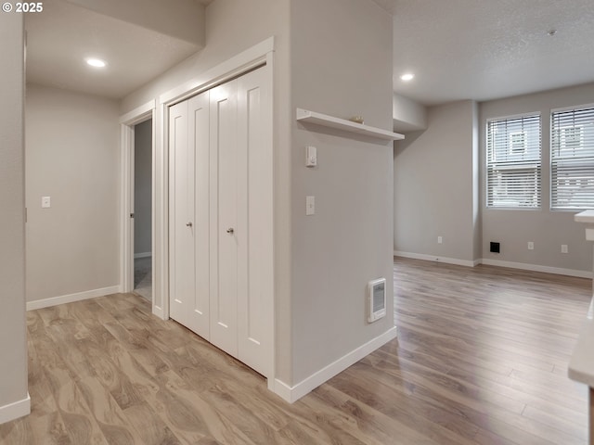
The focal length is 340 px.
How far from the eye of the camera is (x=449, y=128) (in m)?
5.57

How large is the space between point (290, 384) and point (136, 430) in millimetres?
808

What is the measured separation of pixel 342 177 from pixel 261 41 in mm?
972

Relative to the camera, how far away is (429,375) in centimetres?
218

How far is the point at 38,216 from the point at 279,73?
317 centimetres

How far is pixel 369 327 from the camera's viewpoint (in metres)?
2.50

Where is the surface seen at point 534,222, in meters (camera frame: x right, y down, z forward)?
(3.56, 0.01, 5.09)

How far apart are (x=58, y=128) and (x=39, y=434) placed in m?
3.11

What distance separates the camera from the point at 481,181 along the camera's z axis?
555 centimetres

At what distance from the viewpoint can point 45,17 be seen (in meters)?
2.21

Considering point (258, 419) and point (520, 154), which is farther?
point (520, 154)

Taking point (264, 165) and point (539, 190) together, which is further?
point (539, 190)

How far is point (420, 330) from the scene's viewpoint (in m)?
2.92

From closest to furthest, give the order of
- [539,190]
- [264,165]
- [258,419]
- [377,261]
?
[258,419]
[264,165]
[377,261]
[539,190]

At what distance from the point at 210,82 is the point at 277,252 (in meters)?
1.44

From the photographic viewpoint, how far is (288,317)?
1.93 metres

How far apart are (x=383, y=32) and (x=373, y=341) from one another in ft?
7.68

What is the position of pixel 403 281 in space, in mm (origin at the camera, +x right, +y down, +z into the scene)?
(1432, 794, 4566)

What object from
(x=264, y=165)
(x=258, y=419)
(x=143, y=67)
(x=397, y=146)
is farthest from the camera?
(x=397, y=146)

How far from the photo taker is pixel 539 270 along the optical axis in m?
5.07

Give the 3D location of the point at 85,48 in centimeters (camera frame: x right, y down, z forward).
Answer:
(-166, -136, 266)

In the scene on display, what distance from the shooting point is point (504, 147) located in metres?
5.35

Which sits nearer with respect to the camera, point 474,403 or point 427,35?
point 474,403
